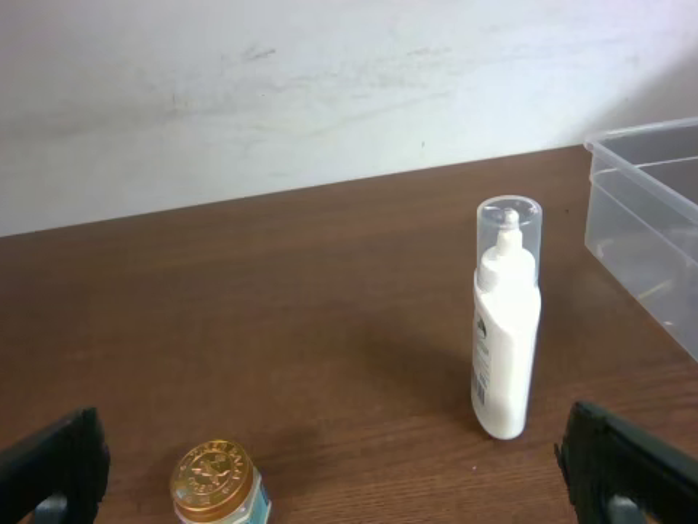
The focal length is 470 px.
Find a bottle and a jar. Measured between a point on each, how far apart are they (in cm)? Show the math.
Bottle: at (506, 296), depth ≈ 22.5 cm
Jar: at (215, 482), depth ≈ 22.0 cm
Offset in the image plane ≈ 16.3 cm
Depth offset = 22.5 - 22.0 = 0.5 cm
Straight-line distance = sqrt(offset in the image plane^2 + depth offset^2) = sqrt(16.3^2 + 0.5^2) = 16.3 cm
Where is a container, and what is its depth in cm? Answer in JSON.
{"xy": [694, 220], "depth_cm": 27.3}
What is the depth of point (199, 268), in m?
0.489
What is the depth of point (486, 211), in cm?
22.9
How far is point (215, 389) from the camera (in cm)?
34.3
